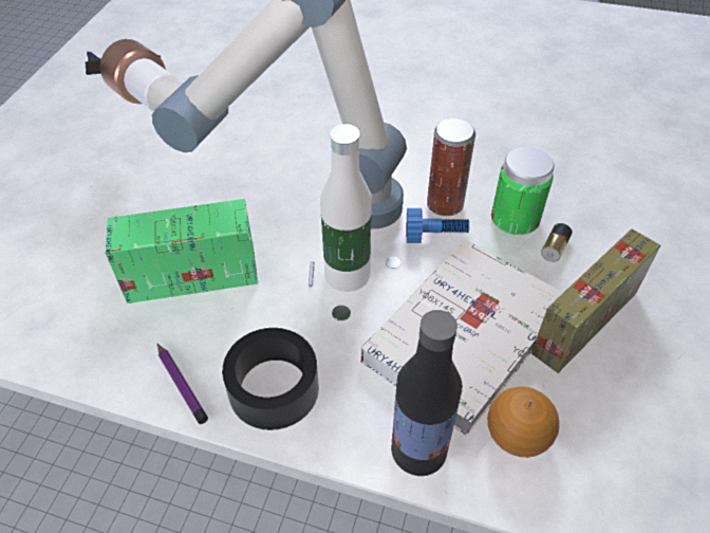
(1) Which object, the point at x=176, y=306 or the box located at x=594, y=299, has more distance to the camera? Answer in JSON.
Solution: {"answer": "point at x=176, y=306"}
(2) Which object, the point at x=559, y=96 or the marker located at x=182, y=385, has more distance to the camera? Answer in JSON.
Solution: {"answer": "point at x=559, y=96"}
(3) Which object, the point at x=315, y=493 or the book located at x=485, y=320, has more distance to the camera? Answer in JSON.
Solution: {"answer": "point at x=315, y=493"}
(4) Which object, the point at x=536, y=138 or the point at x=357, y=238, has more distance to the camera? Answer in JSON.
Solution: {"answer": "point at x=536, y=138"}
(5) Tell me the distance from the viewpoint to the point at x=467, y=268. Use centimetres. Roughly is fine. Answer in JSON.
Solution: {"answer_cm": 85}
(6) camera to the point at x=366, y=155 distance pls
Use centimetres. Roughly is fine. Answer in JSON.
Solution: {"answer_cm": 84}
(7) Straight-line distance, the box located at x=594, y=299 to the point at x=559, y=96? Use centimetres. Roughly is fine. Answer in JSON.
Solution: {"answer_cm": 51}
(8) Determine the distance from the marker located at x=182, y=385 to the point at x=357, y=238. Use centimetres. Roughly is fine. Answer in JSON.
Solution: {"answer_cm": 26}
